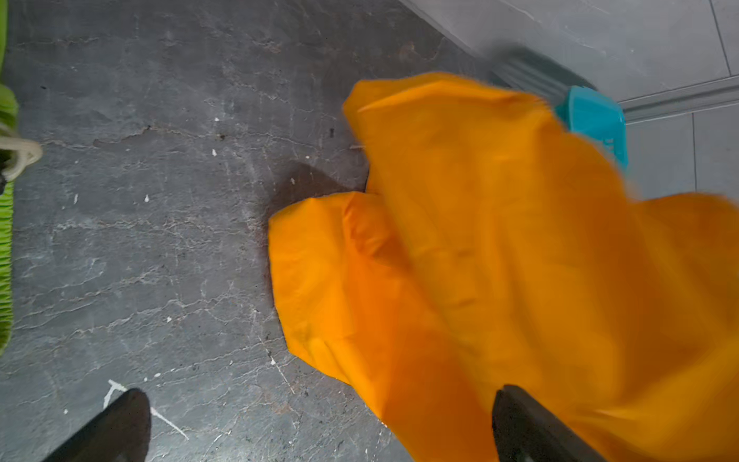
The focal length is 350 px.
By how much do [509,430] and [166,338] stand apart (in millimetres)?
221

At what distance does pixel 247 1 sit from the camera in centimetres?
27.1

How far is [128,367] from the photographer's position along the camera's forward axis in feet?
0.700

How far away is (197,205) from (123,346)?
0.099 m

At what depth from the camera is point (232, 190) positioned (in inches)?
10.34

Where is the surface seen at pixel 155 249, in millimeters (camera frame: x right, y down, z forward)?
(-147, 12, 224)

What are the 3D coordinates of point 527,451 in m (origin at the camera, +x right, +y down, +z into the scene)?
(0.035, 0.047, 0.089)

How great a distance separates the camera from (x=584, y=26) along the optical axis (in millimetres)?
503

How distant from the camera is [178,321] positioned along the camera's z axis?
0.235 metres

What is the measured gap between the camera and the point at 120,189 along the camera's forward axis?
0.208m

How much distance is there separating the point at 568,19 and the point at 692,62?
0.809ft

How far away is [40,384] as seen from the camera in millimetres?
182

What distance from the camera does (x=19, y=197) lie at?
0.173 metres

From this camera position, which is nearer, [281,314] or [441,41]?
[281,314]

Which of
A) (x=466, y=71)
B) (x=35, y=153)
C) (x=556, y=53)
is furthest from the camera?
(x=556, y=53)

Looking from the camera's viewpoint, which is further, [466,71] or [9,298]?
[466,71]

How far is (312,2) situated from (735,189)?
28.51 inches

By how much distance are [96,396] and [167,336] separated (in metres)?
0.049

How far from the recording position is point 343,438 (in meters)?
0.343

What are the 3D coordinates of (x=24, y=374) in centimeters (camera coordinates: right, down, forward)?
(-19.3, 7.5, 17.7)

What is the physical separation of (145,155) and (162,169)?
0.014 meters

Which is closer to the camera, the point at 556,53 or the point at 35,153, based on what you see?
the point at 35,153

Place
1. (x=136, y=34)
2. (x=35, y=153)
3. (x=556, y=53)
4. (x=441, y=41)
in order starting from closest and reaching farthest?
(x=35, y=153)
(x=136, y=34)
(x=441, y=41)
(x=556, y=53)
